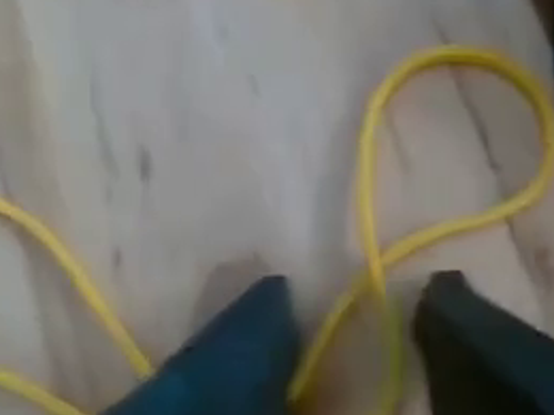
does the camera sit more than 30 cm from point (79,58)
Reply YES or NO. NO
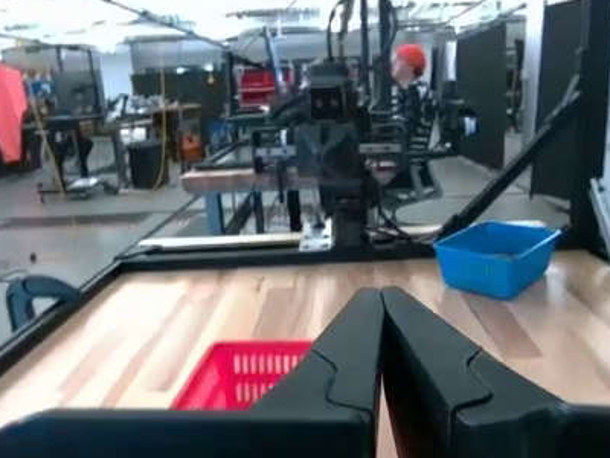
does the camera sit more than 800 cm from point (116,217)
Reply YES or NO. NO
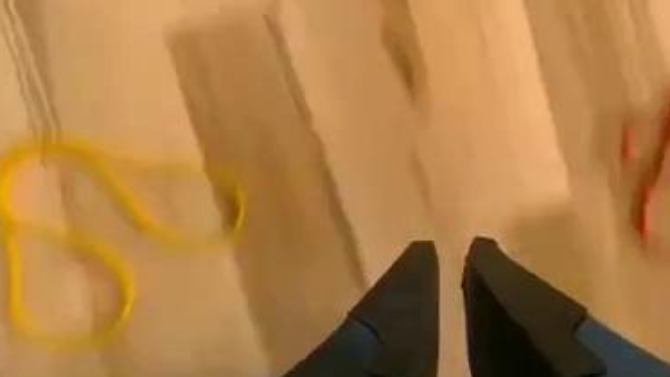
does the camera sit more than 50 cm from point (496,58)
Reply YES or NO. NO
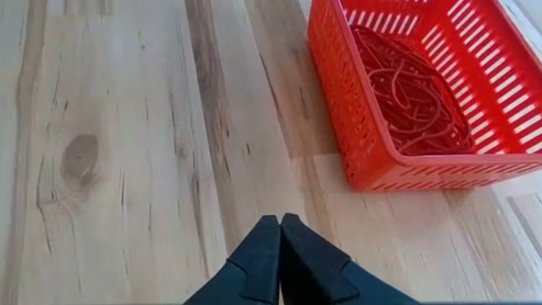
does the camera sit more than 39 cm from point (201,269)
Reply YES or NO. NO
